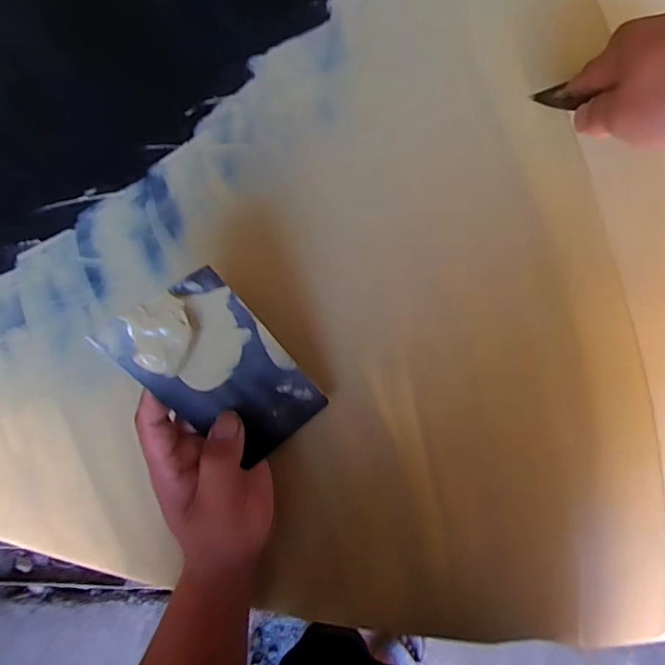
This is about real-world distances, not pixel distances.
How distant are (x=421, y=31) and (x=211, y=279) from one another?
0.833 feet

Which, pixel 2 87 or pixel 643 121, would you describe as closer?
pixel 643 121

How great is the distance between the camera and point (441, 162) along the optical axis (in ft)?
1.185

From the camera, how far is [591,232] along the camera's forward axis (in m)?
0.351

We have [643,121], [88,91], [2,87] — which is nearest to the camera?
[643,121]

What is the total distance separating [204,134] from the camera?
371 millimetres

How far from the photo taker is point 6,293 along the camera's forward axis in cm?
37.4

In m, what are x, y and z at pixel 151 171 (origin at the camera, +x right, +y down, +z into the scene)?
(-0.135, -0.120, 0.373)

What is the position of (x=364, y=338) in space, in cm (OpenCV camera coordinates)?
(2.3, 0.4, 35.5)

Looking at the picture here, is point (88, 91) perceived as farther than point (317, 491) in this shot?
Yes

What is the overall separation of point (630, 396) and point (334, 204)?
0.247m

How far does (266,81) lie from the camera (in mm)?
371

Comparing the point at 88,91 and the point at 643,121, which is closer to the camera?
the point at 643,121

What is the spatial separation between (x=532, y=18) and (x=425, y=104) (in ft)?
0.338

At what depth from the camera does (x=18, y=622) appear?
1201mm

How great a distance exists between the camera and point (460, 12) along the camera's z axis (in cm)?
37.1

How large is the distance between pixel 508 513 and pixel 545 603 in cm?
8.0

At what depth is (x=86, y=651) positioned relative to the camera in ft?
3.889

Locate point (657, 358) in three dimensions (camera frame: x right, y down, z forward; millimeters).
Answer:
(250, 20, 385)

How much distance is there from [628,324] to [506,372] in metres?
0.089

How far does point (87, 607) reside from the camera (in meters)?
1.217

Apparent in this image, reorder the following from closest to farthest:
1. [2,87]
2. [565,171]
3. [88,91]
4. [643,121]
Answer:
[643,121] → [565,171] → [2,87] → [88,91]

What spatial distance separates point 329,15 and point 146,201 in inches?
7.81
